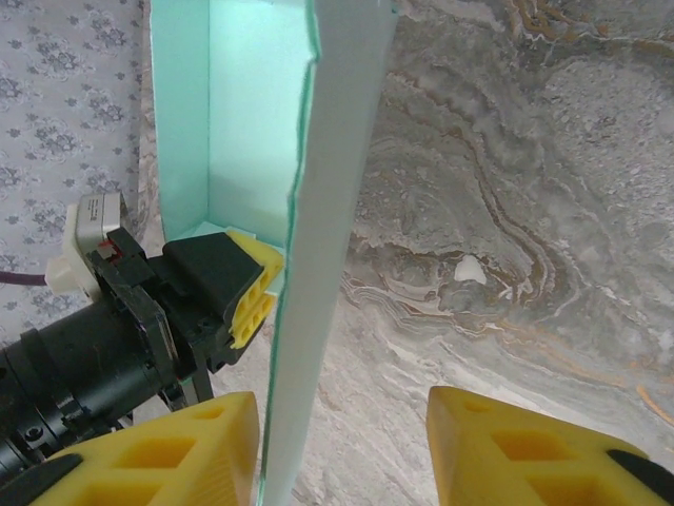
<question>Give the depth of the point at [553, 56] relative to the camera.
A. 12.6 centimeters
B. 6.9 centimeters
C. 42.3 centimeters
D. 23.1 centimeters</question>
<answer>D</answer>
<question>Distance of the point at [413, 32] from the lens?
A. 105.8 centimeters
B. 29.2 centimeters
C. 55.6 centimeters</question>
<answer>B</answer>
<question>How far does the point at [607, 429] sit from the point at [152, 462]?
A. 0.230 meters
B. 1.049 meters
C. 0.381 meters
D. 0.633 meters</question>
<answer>A</answer>
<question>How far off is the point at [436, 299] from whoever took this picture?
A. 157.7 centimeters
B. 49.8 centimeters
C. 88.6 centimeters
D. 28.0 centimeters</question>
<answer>D</answer>
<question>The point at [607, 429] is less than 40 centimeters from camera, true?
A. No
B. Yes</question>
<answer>B</answer>
